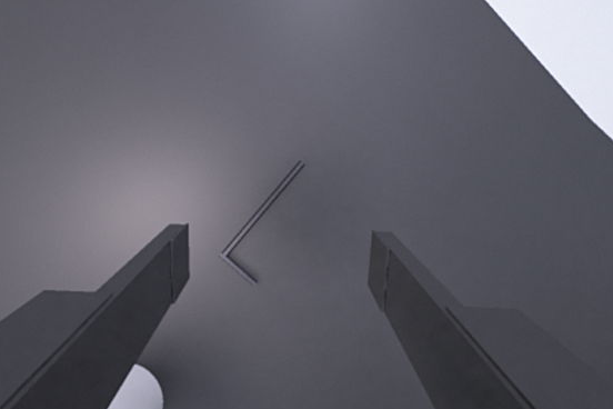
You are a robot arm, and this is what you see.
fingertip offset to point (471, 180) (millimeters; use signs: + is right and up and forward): 113, 17, 62
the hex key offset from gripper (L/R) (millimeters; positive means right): -16
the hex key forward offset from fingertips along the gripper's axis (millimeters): 58
